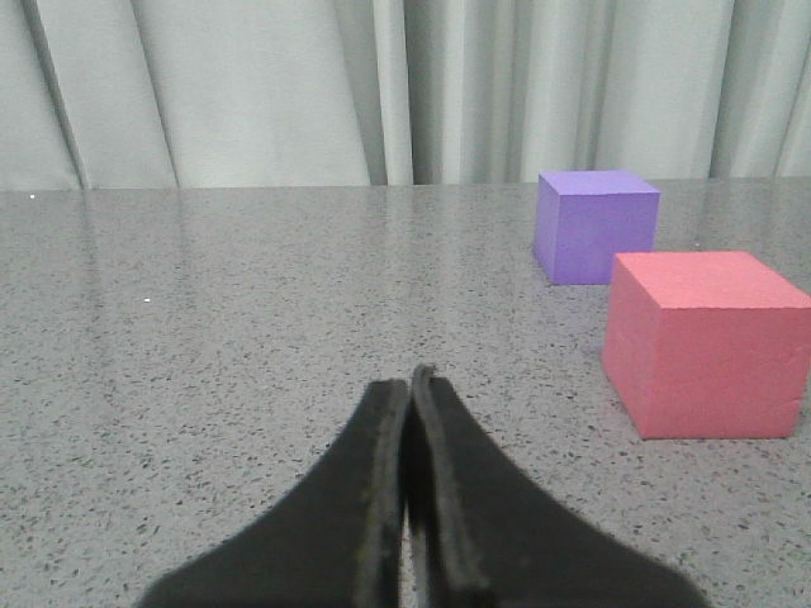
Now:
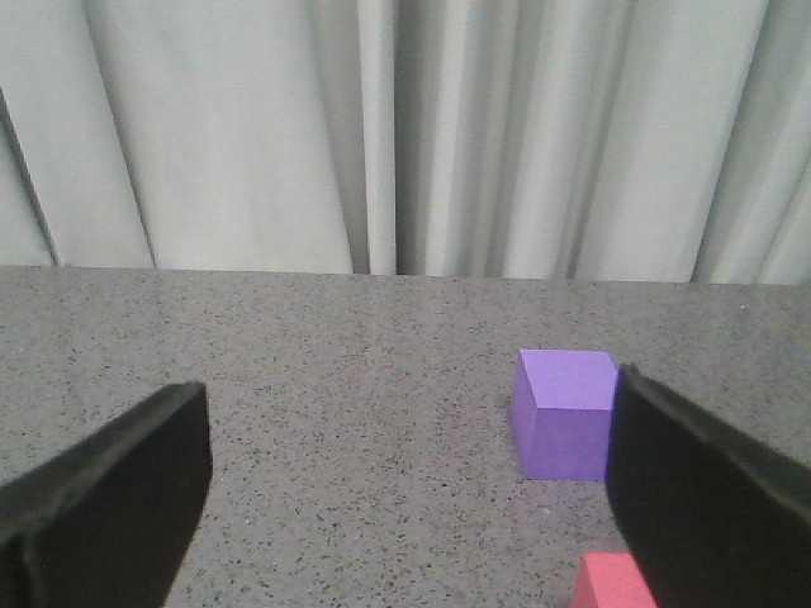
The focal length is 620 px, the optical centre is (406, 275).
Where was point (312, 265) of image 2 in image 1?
[331, 178]
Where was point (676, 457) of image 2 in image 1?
on the gripper
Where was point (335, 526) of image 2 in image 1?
[363, 314]
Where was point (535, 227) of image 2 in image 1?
[548, 127]
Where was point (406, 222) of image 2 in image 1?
[421, 135]
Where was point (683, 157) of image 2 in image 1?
[688, 44]
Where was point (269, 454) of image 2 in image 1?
[294, 279]
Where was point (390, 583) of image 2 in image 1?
[421, 343]
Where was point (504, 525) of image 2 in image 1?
[534, 309]
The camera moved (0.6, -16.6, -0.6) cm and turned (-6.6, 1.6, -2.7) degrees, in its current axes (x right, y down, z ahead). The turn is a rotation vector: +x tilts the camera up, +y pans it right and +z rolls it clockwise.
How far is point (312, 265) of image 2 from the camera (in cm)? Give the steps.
In image 1: (331, 178)
Lens distortion: small
Without the rotation = (331, 178) rotated by (6.6, -1.6, 2.7) degrees = (318, 99)
Shift in y = 99 - 265 = -166 px
Pixels from centre = 99 - 275 = -176 px
Depth = (focal length · move down - pixels from centre · move ahead) / shift = (620 · (-16.6) - (-176) · (-0.6)) / (-166) = (-10292 - 105.6) / (-166) = -10397.6 / (-166) = 62.6 cm
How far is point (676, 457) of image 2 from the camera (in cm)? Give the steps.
In image 1: it moves with the camera, so can't triangulate
Estimated depth ≈ 8.6 cm
